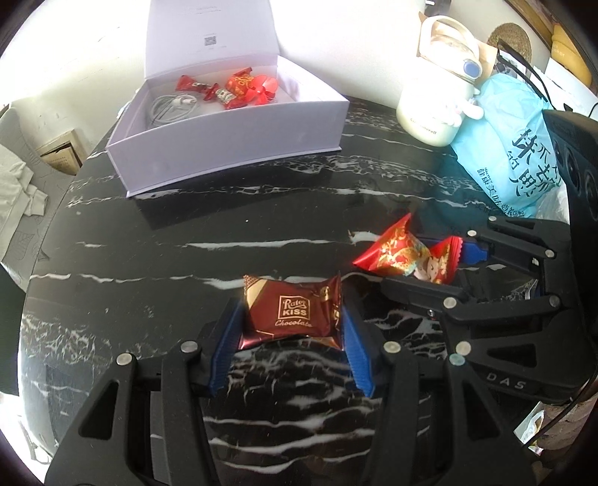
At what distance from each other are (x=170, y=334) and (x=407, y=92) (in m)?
0.359

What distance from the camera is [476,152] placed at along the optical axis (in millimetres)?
218

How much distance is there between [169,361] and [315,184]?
0.173 m

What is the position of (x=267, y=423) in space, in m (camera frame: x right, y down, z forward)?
(-0.013, 0.101, 0.097)

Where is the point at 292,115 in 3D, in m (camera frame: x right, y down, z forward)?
(0.001, -0.107, 0.177)

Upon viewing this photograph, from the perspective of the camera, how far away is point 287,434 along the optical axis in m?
0.093

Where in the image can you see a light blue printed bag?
[512, 150]

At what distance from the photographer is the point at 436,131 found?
231 millimetres

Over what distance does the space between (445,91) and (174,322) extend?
34.4 centimetres

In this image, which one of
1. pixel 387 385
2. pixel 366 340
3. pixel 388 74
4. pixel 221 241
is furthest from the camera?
pixel 388 74

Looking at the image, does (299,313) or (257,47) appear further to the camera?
(257,47)

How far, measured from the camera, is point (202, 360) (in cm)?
7.0

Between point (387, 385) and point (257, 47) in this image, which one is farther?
point (257, 47)

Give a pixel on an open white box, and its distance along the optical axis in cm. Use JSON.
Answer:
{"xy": [224, 150], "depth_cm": 18.4}

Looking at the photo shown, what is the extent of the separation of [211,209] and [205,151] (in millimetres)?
52

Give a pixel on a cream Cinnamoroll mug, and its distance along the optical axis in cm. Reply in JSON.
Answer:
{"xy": [437, 94], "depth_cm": 18.6}

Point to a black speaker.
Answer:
(576, 157)

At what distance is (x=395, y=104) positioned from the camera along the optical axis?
0.983 feet

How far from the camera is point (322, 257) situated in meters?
0.158

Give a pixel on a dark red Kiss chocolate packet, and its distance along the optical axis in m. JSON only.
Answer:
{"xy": [293, 312], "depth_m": 0.113}

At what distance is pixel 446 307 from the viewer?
0.290 ft

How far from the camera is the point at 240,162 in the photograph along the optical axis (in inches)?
7.92

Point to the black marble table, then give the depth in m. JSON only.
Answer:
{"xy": [187, 232], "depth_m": 0.161}
